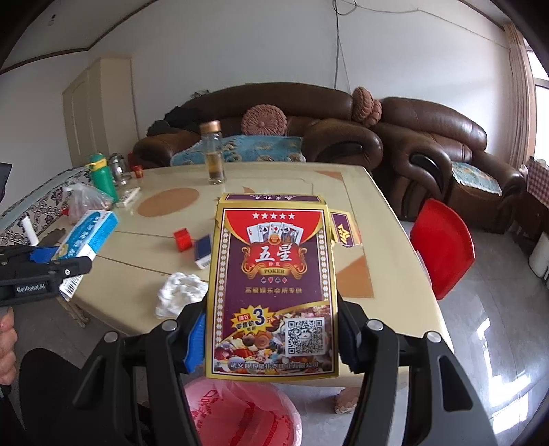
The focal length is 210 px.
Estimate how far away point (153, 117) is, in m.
2.086
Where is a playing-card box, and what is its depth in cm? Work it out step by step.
Pixel: (274, 287)
Edge pixels: (208, 286), (336, 290)
Size in the image = √((336 − 208)² + (290 − 286)²) = 128 px
Physical size ≈ 5.7 cm
Depth = focal length × physical size ÷ size in the image = 210 × 5.7 ÷ 128 = 9.4 cm
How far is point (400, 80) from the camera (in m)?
1.337
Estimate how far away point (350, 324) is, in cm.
7.5
